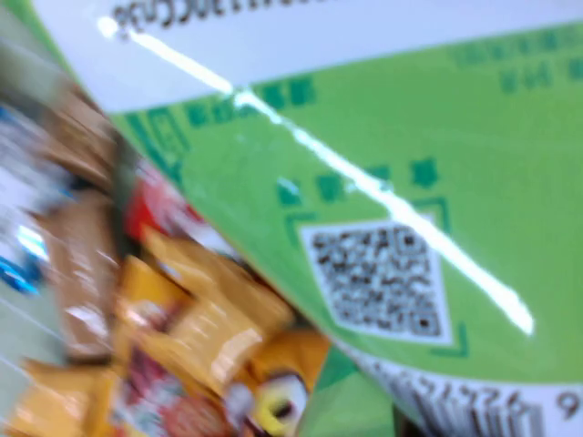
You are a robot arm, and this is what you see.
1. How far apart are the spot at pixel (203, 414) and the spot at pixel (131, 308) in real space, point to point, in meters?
About 0.089 meters.
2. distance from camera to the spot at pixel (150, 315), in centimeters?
About 38.3 centimeters.
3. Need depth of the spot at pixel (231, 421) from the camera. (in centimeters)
About 36.5 centimeters.
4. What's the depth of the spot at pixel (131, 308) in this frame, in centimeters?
About 38.9 centimeters.
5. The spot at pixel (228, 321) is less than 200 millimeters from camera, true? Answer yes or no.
No.
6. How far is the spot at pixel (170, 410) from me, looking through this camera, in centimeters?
About 38.1 centimeters.
